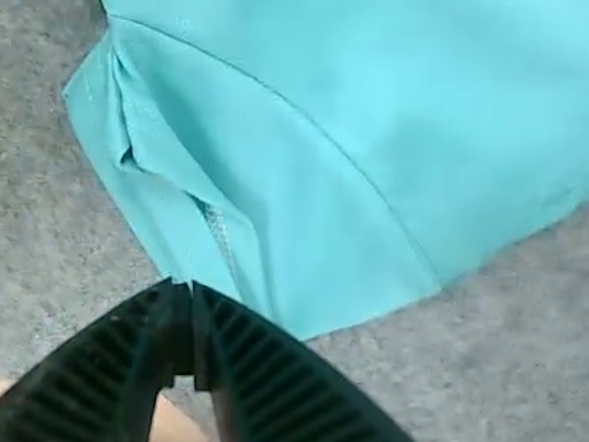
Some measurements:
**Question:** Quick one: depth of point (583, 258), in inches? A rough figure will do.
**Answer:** Somewhere near 10 in.

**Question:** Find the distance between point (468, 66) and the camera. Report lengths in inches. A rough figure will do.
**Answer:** Point (468, 66) sits about 9 in away.

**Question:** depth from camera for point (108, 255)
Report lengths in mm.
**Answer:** I'd say 232 mm.

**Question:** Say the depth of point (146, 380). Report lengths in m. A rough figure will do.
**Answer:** 0.11 m or so.

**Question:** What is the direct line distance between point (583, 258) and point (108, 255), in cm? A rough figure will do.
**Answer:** Best guess: 16 cm.

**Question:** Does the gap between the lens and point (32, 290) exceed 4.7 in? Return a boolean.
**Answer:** true

